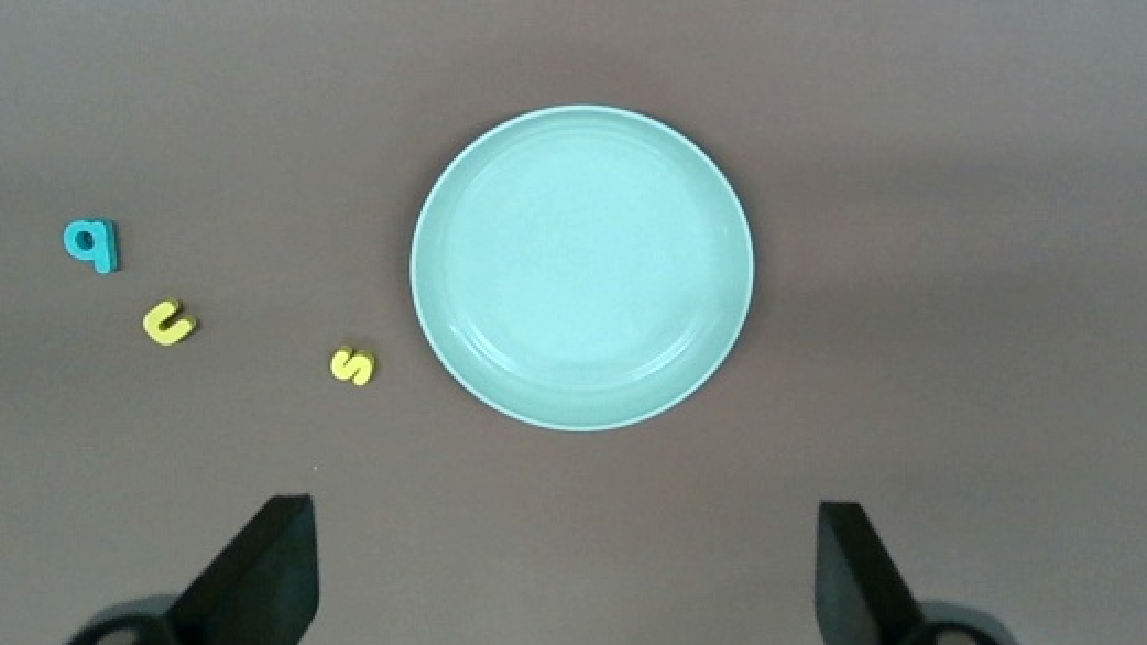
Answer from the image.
**Question:** Estimate depth: the blue plate at (584, 245). Use inches. Number only.
**Answer:** 20.1

**Question:** Do you know how wide the blue plate at (584, 245) is? Use inches. Number only.
**Answer:** 7.7

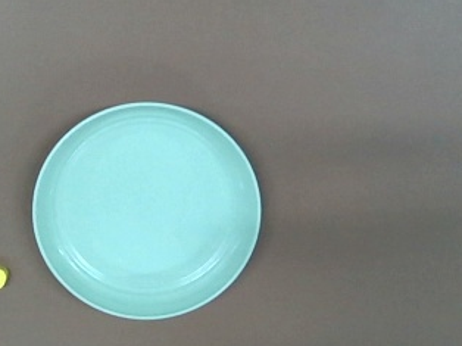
**Question:** Estimate depth: the blue plate at (147, 195). Use inches. Number only.
**Answer:** 20.2

